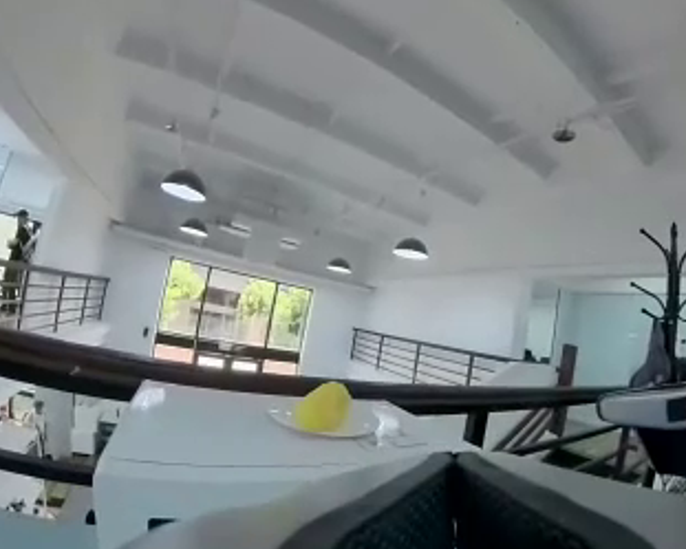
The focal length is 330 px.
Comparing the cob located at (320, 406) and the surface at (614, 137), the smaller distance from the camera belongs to the cob located at (320, 406).
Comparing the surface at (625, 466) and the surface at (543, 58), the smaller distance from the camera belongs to the surface at (625, 466).
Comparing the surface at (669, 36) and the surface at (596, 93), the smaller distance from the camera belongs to the surface at (669, 36).
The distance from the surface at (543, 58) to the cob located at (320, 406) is 10.6 ft.
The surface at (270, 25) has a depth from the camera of 9.9 ft.
